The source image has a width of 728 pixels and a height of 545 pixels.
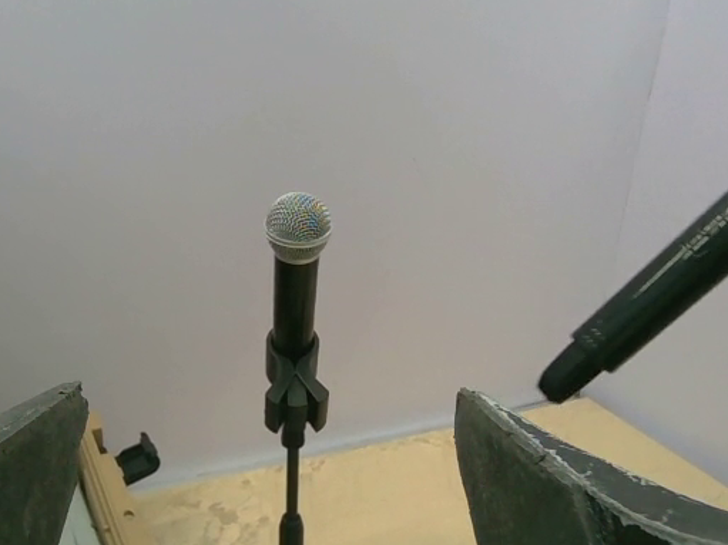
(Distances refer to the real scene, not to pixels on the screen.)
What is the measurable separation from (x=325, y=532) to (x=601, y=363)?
0.526 m

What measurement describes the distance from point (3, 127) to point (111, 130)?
11.0cm

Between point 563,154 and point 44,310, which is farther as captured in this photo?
point 563,154

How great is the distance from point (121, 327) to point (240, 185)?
23.2 centimetres

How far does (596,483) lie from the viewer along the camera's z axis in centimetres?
9.0

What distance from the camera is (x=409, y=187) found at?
2.833 feet

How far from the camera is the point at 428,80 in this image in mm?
821

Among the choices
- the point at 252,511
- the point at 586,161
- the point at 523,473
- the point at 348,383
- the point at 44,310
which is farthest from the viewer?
the point at 586,161

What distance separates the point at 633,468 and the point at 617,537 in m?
0.995

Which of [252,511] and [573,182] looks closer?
[252,511]

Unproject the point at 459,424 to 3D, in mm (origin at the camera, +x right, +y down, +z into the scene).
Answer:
(22, 35, 143)

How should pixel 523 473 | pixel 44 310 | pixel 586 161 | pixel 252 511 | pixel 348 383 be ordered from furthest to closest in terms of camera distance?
pixel 586 161 > pixel 348 383 > pixel 252 511 > pixel 44 310 > pixel 523 473

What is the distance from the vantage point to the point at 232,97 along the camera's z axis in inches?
27.97

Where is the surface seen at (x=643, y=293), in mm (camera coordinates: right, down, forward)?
(152, 12, 350)

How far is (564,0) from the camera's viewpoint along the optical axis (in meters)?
0.876

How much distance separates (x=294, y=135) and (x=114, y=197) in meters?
0.229

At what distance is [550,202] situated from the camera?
0.990 metres

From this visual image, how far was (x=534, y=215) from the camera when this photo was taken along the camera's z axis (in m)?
0.985

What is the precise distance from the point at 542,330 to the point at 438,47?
0.521 meters

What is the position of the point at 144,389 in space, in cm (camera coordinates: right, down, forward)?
(-29.2, 15.5, 78.3)

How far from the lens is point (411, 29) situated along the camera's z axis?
0.786 m

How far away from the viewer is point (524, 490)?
103mm

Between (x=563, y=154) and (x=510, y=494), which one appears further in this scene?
(x=563, y=154)
